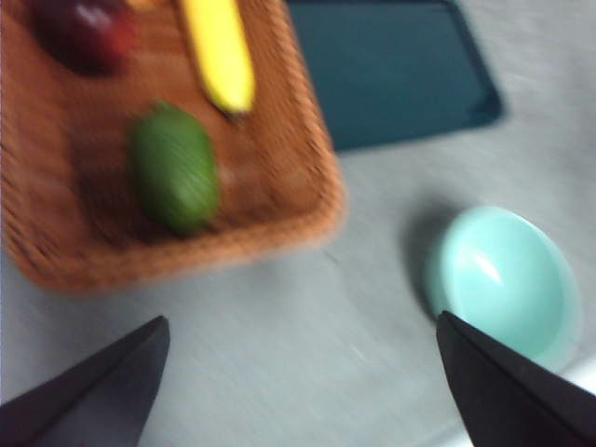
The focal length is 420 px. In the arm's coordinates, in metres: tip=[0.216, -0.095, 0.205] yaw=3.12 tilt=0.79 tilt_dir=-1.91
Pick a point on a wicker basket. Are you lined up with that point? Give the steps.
Wicker basket: at (307, 200)
Going straight down, the gripper lands at: (226, 365)
Error right in the picture ≈ 0.045 m
Error up in the picture ≈ 0.108 m
Picture right, in the arm's axes = (cos(yaw), sin(yaw)) = (cos(3.12), sin(3.12)) = (-1.000, 0.022)
Picture up, in the arm's axes = (-sin(yaw), cos(yaw)) = (-0.022, -1.000)
Move = error right × picture right + error up × picture up = 0.045 × (-1.000, 0.022) + 0.108 × (-0.022, -1.000) = (-0.047, -0.107) m
Target = tip + move = (0.216, -0.095) + (-0.047, -0.107) = (0.169, -0.202) m
Distance to move = √((-0.047)² + (-0.107)²) = 0.117 m
Lined up (within 0.02 m)? 0.117 ≥ 0.02, so no
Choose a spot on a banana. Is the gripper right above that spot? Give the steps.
Banana: at (221, 51)
Going straight down, the gripper lands at: (226, 365)
Error right in the picture ≈ -0.025 m
Error up in the picture ≈ 0.215 m
Picture right, in the arm's axes = (cos(yaw), sin(yaw)) = (cos(3.12), sin(3.12)) = (-1.000, 0.022)
Picture up, in the arm's axes = (-sin(yaw), cos(yaw)) = (-0.022, -1.000)
Move = error right × picture right + error up × picture up = -0.025 × (-1.000, 0.022) + 0.215 × (-0.022, -1.000) = (0.020, -0.216) m
Target = tip + move = (0.216, -0.095) + (0.020, -0.216) = (0.236, -0.311) m
Distance to move = √(0.020² + (-0.216)²) = 0.217 m
Lined up (within 0.02 m)? 0.217 ≥ 0.02, so no
